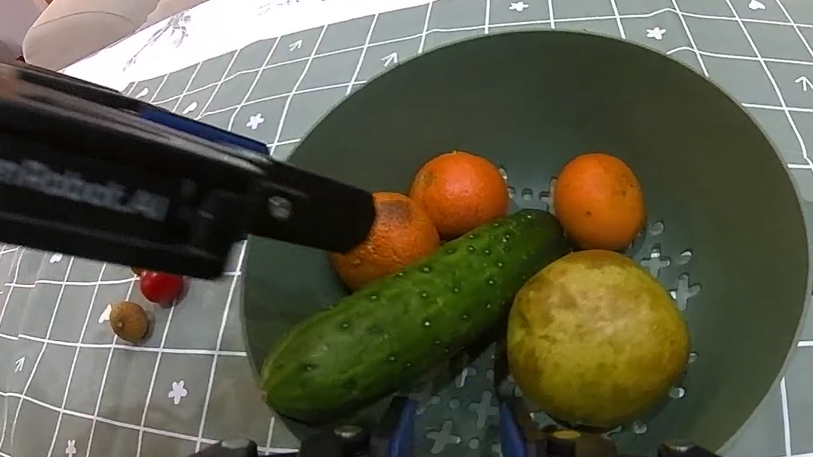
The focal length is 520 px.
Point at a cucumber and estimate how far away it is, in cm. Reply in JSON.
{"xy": [357, 350], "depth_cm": 14.9}
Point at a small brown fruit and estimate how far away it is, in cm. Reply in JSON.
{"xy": [128, 319], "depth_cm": 26.7}
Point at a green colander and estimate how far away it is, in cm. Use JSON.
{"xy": [731, 239], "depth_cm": 18.1}
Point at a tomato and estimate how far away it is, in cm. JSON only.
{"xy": [163, 288], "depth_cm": 27.6}
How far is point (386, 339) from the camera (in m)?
0.155
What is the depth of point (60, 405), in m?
0.273
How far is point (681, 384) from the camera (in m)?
0.186
